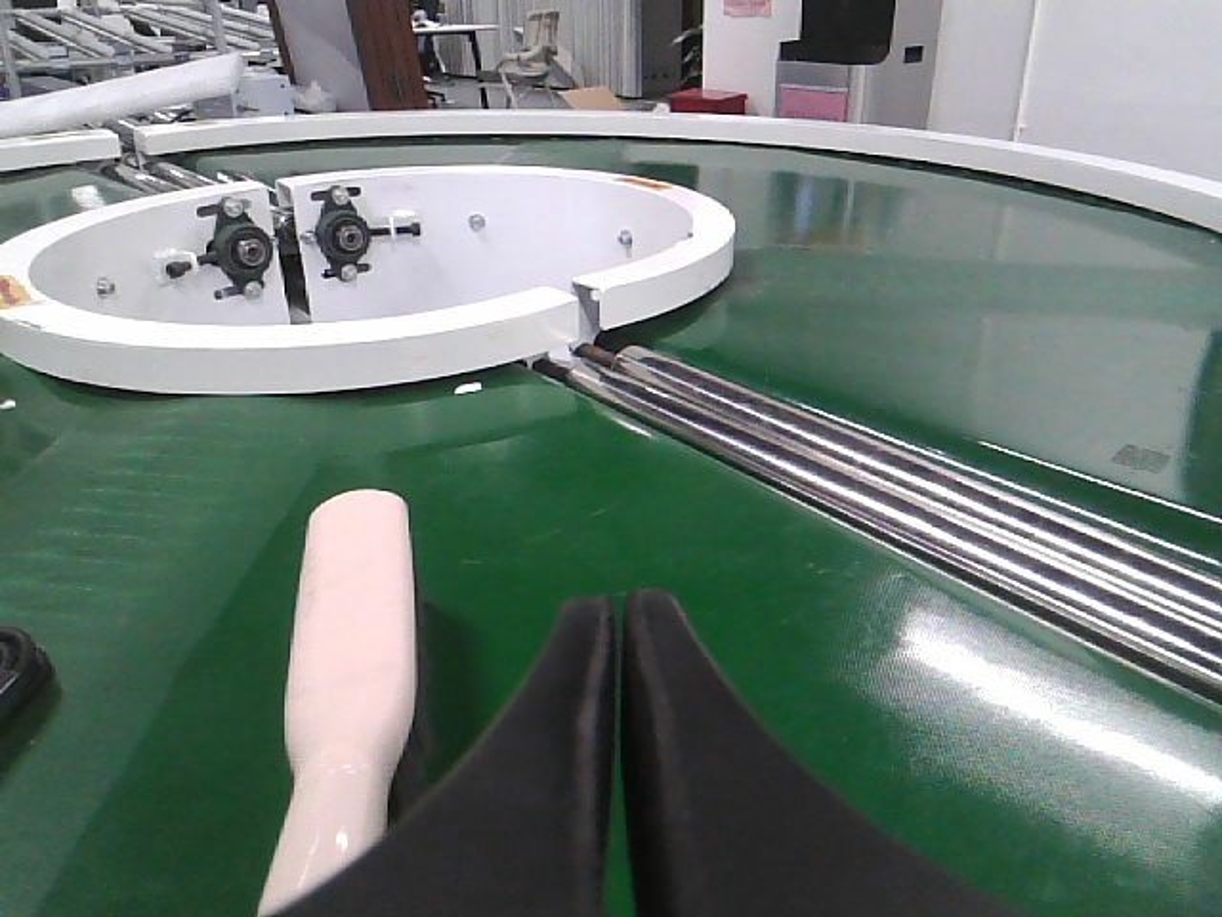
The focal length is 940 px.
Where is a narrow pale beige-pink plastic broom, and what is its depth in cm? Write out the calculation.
Location: (354, 652)
Opposite edges: (285, 699), (412, 714)
Size in the image = sqrt((412 - 285)**2 + (714 - 699)**2) = 128 px
Real size ~ 3.8 cm
Depth = focal length * real size / size in the image = 940 * 3.8 / 128 = 27.9 cm
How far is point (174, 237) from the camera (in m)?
0.954
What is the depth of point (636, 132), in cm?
161.6
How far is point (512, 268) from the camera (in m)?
1.121
